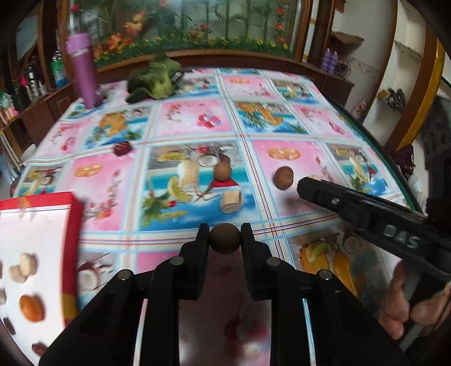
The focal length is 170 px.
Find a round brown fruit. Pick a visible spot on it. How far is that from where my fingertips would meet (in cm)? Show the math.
Where the fingertips would meet: at (223, 230), depth: about 13.1 cm
Round brown fruit: at (225, 238), depth: about 10.6 cm
Forward = object depth - fingertip depth = 10.6 - 13.1 = -2.5 cm
Right of the fingertips: about 0.1 cm
Down from the fingertips: about -0.2 cm
Total distance = sqrt(forward^2 + right^2 + down^2) = sqrt((-2.5)^2 + 0.1^2 + (-0.2)^2) = 2.5 cm
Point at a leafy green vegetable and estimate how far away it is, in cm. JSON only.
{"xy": [156, 79], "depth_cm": 28.2}
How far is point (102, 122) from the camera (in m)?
0.272
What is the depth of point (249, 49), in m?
0.970
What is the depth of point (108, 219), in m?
0.155
